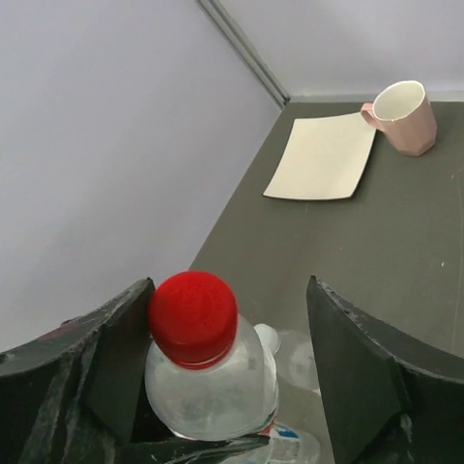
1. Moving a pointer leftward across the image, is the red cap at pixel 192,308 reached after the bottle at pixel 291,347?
yes
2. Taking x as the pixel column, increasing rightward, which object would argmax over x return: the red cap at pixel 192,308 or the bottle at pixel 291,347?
the bottle
